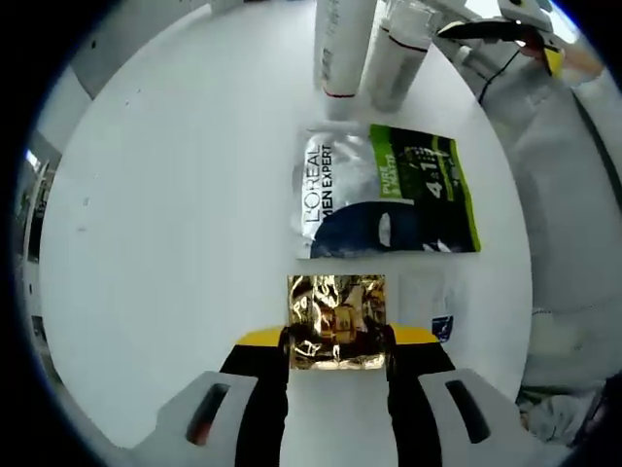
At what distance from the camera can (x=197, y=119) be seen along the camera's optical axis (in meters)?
0.156

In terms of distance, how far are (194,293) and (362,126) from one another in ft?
0.632

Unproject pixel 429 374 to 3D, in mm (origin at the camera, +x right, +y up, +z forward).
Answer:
(36, -50, 58)

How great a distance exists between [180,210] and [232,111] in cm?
11.0

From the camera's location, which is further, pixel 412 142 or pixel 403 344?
pixel 412 142

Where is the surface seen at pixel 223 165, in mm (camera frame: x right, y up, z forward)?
(-89, 61, 146)

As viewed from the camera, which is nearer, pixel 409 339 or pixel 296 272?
pixel 409 339

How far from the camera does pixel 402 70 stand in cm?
11.5

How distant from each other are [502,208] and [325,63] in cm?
21.7

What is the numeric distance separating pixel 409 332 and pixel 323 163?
0.419ft

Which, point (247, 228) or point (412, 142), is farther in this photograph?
point (412, 142)

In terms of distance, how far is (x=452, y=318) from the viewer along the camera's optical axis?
0.134m

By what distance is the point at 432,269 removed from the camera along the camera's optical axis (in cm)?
14.1

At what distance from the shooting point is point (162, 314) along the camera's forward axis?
11.6 centimetres

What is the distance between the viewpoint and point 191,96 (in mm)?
165

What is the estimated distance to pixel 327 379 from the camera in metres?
0.119

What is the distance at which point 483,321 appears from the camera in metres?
0.135

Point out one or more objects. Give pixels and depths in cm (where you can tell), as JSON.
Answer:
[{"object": "white table", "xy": [175, 196], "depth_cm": 13.7}, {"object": "gold foil sachet", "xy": [337, 313], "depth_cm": 12.4}, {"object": "small clear sachet", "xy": [435, 310]}]
